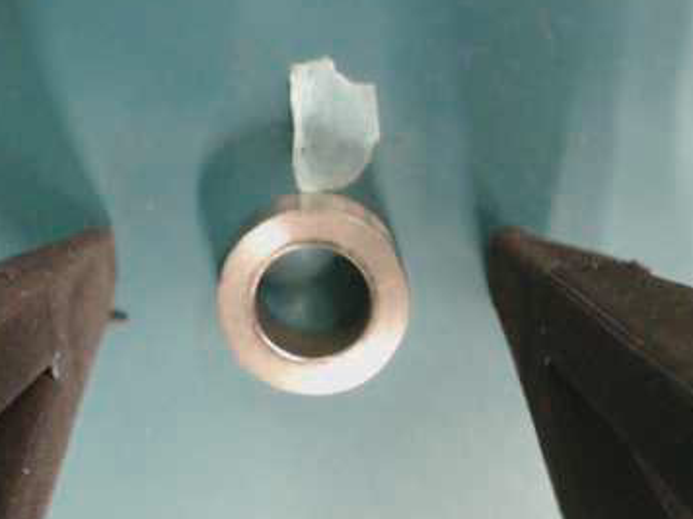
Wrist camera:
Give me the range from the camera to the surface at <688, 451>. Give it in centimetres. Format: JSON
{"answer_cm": 9}
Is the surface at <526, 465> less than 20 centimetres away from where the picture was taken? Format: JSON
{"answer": true}
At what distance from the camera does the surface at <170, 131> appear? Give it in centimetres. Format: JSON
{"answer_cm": 15}
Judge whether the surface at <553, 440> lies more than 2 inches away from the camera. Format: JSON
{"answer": true}
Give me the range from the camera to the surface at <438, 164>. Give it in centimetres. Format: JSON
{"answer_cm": 15}
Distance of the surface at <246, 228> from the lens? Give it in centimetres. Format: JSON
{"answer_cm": 15}
